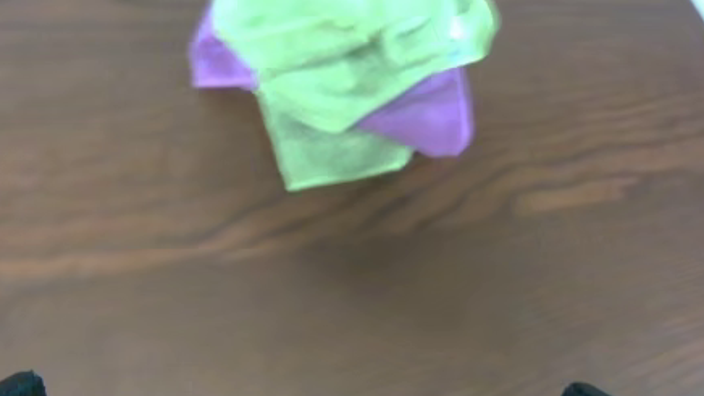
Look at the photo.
Q1. Is the point at (160, 151) more in the foreground than the point at (636, 126)?
A1. Yes

Q2. Find out if the point at (10, 109) is farther than 0.7 meters from the camera
A2. No

Q3. What is the distance between the camera and the point at (556, 136)? Measure in m. Just the number.
A3. 0.463

Q4. Is the point at (134, 97) farther from the camera than the point at (34, 299), or is it the other way around?
A4. point at (134, 97)

Q5. Estimate the camera's range to the point at (419, 60). Measure in m. Just the number.
A5. 0.393

